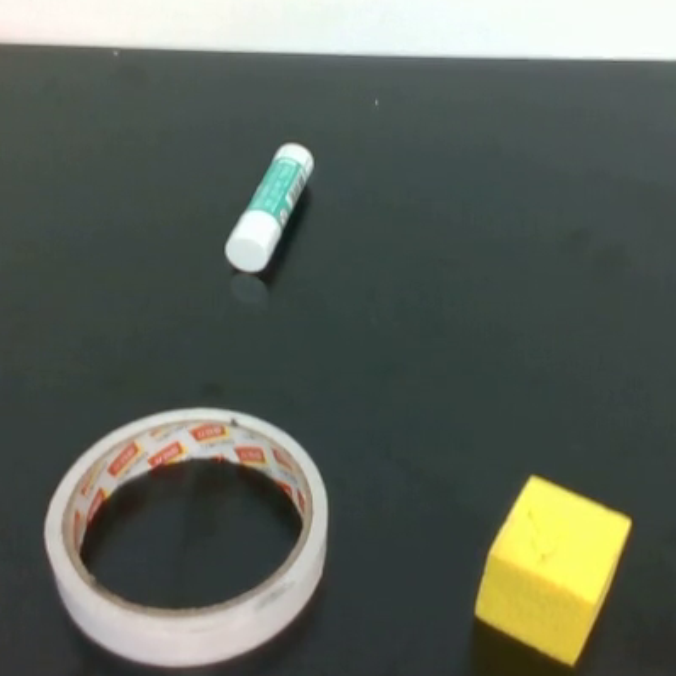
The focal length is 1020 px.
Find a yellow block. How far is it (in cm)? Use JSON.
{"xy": [559, 544], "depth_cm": 33.6}
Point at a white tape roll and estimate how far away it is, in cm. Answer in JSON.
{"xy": [167, 637], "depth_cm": 33.2}
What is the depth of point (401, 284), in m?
0.489
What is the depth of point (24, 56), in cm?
63.7
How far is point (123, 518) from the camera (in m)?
0.381
